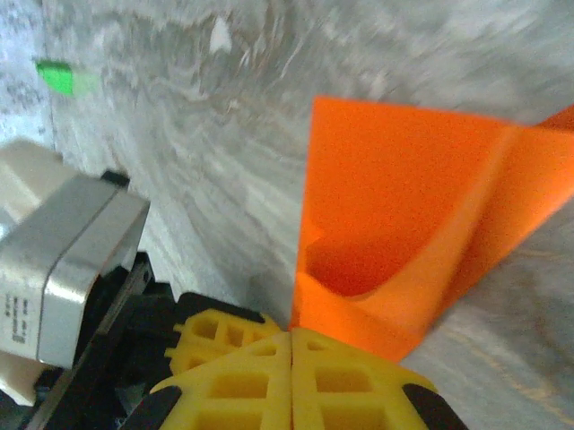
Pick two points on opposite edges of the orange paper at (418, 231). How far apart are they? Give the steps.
True size ≈ 7.5 cm
Endpoints: (301, 226), (524, 236)
Apparent size = √((524 − 301)² + (236 − 226)²) = 223 px
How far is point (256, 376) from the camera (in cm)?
7.1
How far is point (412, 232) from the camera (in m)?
0.11
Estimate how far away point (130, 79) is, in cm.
28.4
